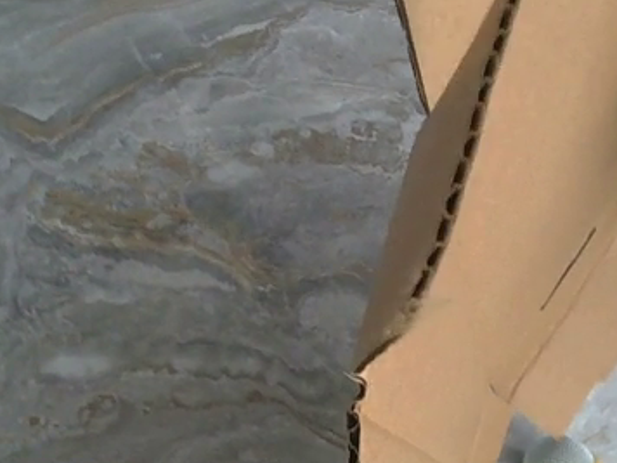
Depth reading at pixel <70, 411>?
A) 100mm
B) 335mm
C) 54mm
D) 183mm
B
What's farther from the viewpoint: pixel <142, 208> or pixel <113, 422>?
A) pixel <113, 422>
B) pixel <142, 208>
B
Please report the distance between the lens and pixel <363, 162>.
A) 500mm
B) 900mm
A
